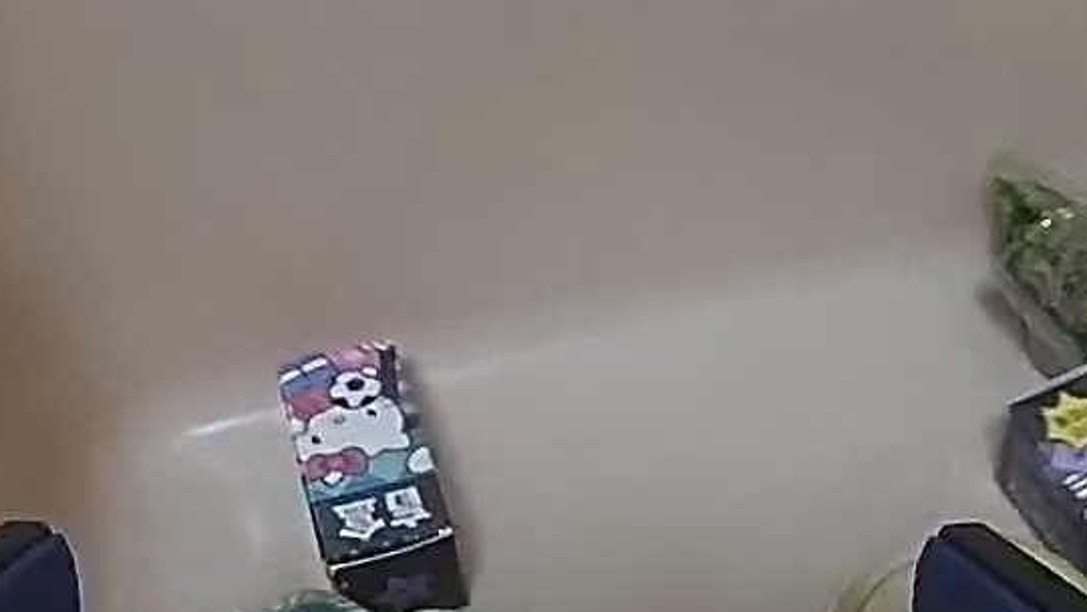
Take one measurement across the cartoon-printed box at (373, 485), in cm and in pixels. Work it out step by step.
Physical span ≈ 2.5 cm
Edges: (306, 503), (439, 469)
Apparent span = √((439 − 306)² + (503 − 469)²) = 137 px
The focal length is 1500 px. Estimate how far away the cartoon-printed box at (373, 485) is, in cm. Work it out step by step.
Distance = focal length × physical span / apparent span = 1500 × 2.5 / 137 = 27.4 cm
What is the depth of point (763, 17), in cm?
27.8
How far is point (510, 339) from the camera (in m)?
0.31
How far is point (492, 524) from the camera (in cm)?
28.3
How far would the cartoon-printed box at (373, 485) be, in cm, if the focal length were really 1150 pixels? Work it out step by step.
Distance = focal length × physical span / apparent span = 1150 × 2.5 / 137 = 21.0 cm
